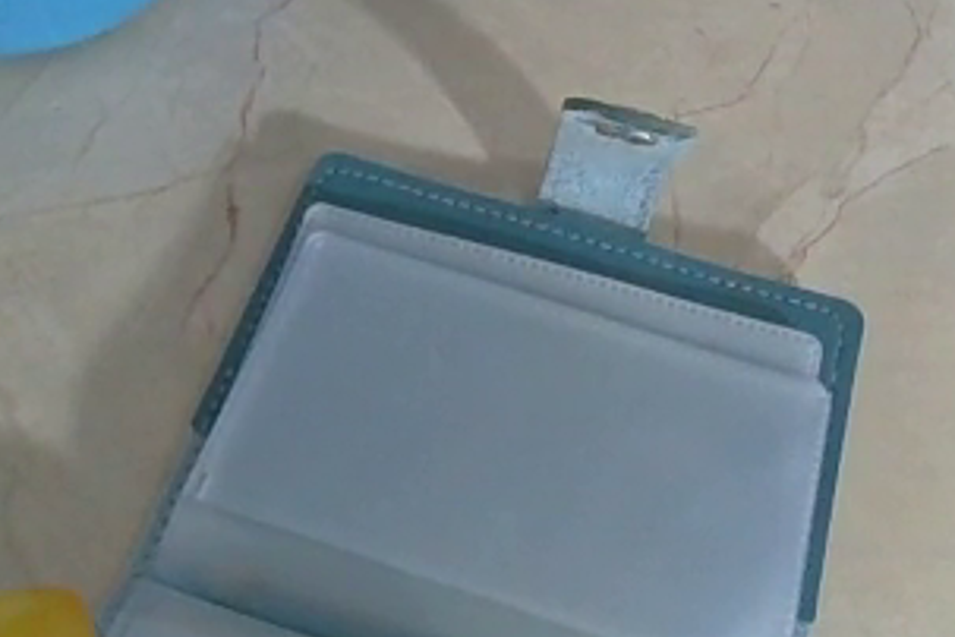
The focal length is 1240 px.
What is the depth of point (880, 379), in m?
0.225
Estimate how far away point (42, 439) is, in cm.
19.8
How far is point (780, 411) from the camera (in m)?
0.208
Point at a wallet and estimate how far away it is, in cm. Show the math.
Location: (512, 502)
Edge pixels: (148, 542), (809, 636)
Size in the image = sqrt((809 - 148)^2 + (636 - 542)^2) = 668 px
Actual size: about 10.3 cm
Distance from the camera = focal length * actual size / size in the image = 1240 * 10.3 / 668 = 19.1 cm
